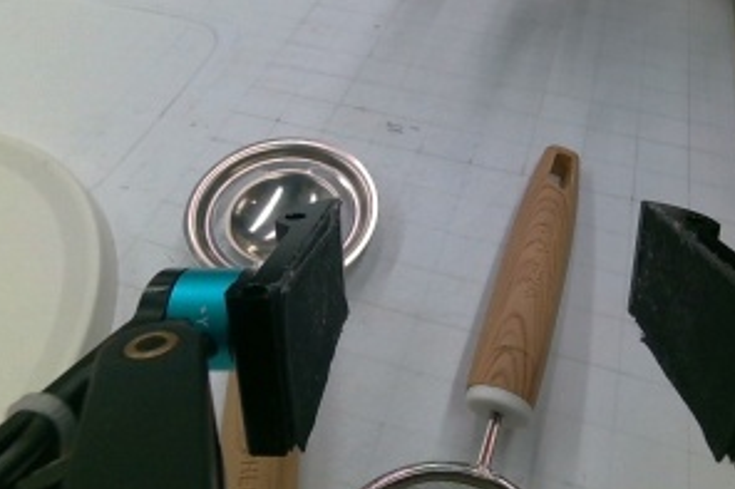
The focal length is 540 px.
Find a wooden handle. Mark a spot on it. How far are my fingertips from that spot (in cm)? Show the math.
Where the fingertips would meet: pixel (487, 243), depth ≈ 11.2 cm
Wooden handle: pixel (530, 281), depth ≈ 17.7 cm
Ahead = object depth - fingertip depth = 17.7 - 11.2 = 6.5 cm
Right of the fingertips ≈ 2.0 cm
Down from the fingertips ≈ 1.7 cm
Straight-line distance = √(ahead² + right² + down²) = √(6.5² + 2.0² + 1.7²) = 7.0 cm
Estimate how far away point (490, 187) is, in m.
0.233
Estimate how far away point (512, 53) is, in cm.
29.4
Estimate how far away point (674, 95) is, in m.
0.276
